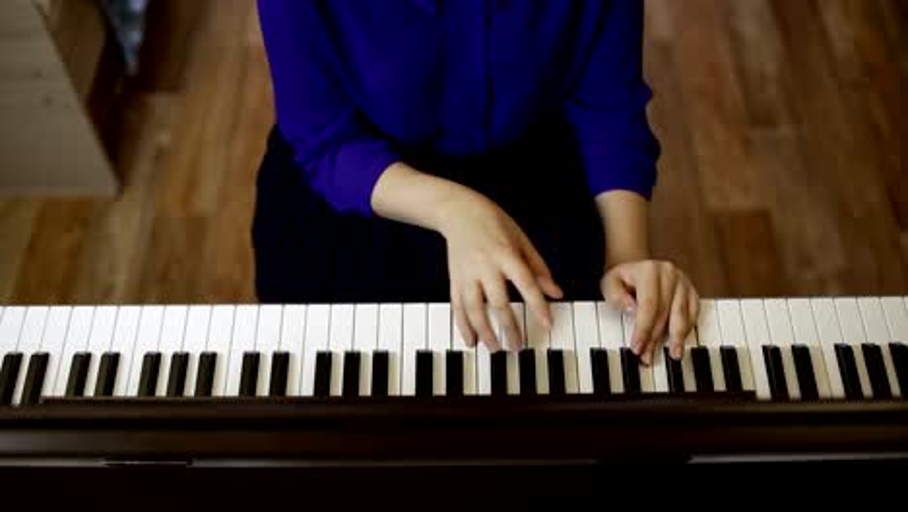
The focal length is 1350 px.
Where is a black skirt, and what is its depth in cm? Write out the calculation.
Location: (408, 251)
Edge pixels: (253, 247), (594, 208)
Size in pixels = √((594 - 253)² + (247 - 208)²) = 343 px
Real size ≈ 40.3 cm
Depth = focal length · real size / size in pixels = 1350 · 40.3 / 343 = 158.6 cm
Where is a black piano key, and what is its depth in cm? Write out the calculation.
Location: (806, 373)
Edge pixels: (798, 346), (811, 398)
Size in pixels = √((811 - 798)² + (398 - 346)²) = 54 px
Real size ≈ 5.4 cm
Depth = focal length · real size / size in pixels = 1350 · 5.4 / 54 = 135.0 cm
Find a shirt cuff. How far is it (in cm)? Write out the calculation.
Location: (354, 175)
Edge pixels: (328, 202), (385, 142)
Size in pixels = √((385 - 328)² + (202 - 142)²) = 83 px
Real size ≈ 9.0 cm
Depth = focal length · real size / size in pixels = 1350 · 9.0 / 83 = 146.4 cm
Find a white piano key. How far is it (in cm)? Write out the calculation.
Location: (782, 342)
Edge pixels: (773, 299), (796, 398)
Size in pixels = √((796 - 773)² + (398 - 299)²) = 102 px
Real size ≈ 10.5 cm
Depth = focal length · real size / size in pixels = 1350 · 10.5 / 102 = 139.0 cm
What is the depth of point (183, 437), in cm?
112.3
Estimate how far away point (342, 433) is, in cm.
111.6
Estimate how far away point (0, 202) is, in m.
2.320
